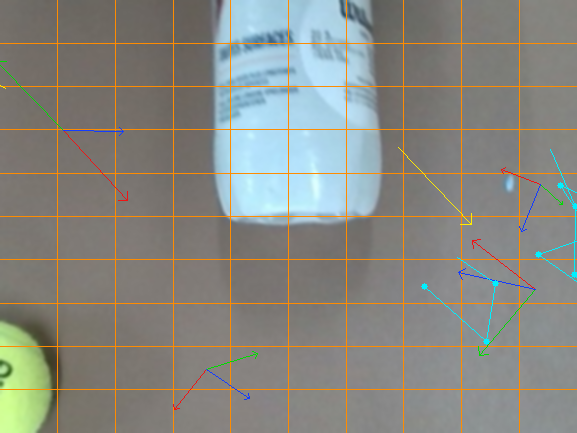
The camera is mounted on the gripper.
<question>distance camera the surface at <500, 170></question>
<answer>Somewhere near 32.5 centimeters.</answer>
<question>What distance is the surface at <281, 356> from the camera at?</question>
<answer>I'd estimate 33.1 centimeters.</answer>
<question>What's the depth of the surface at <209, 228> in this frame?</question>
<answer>Estimated at 34.2 centimeters.</answer>
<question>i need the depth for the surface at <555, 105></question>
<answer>32.4 centimeters.</answer>
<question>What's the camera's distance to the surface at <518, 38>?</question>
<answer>Looks like 32.9 centimeters.</answer>
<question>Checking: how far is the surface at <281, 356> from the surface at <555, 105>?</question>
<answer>Roughly 17.9 centimeters.</answer>
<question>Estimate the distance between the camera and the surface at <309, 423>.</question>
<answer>The camera is 32.6 centimeters from the surface at <309, 423>.</answer>
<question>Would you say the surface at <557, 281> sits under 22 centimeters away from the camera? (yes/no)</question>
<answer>No.</answer>
